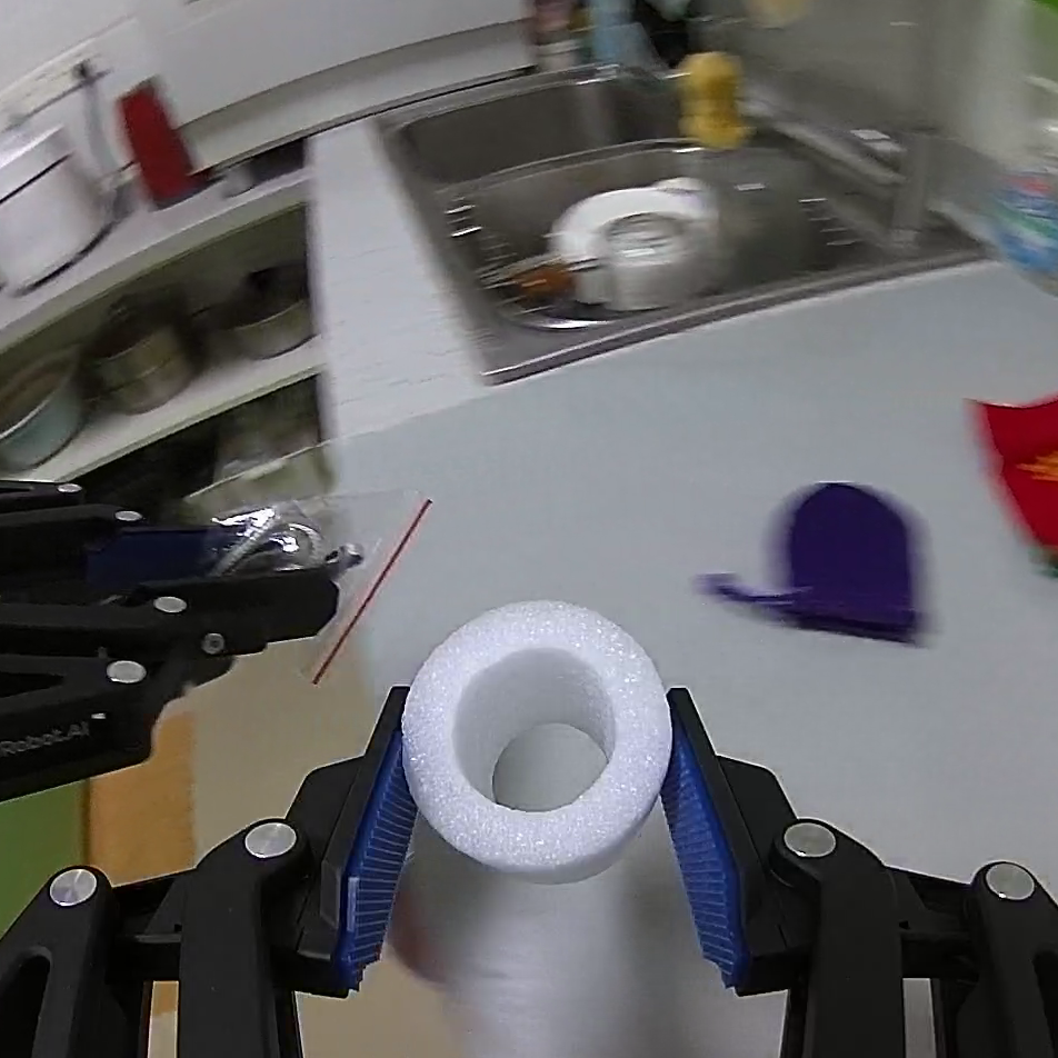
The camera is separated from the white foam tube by 11.3 centimetres.
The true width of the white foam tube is 4.3 centimetres.
